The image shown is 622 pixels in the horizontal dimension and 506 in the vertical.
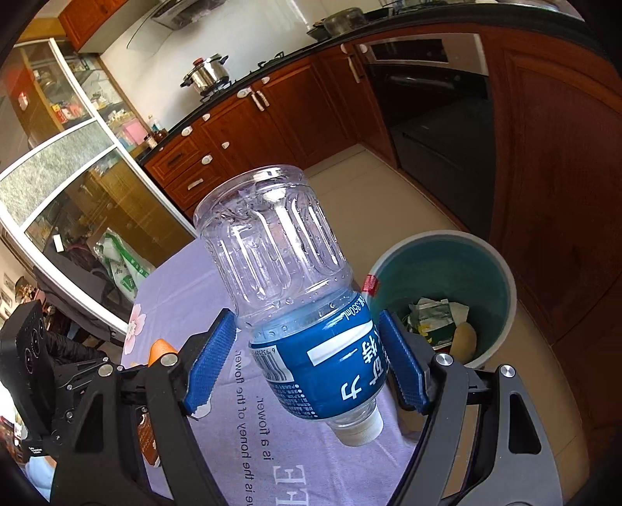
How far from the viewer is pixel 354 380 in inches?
3.48

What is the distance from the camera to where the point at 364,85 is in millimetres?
801

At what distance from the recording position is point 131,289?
112.8cm

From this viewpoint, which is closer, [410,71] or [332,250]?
[332,250]

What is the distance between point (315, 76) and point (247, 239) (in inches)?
55.63

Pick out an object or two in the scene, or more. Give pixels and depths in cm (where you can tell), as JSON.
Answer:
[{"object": "brown packet", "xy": [147, 435]}, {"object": "empty plastic bottle", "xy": [295, 296], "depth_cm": 9.2}, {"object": "teal trash bin", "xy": [447, 248], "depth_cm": 35.2}]

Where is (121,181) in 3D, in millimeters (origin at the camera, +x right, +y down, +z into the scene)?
(-1056, -391, 1011)

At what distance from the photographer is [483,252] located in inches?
11.65

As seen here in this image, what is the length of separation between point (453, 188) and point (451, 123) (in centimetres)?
24.0

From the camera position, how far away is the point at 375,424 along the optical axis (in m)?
0.11

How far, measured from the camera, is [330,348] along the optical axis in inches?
3.41

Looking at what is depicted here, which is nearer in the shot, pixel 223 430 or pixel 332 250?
pixel 332 250

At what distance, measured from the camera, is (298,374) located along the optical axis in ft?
0.28

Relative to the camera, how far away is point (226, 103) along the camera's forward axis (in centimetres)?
111.0

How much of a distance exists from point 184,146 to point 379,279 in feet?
4.49

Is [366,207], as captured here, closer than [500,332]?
No

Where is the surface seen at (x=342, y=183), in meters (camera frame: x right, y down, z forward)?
(0.200, -0.390, 1.335)

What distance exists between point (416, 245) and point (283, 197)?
13.09 inches
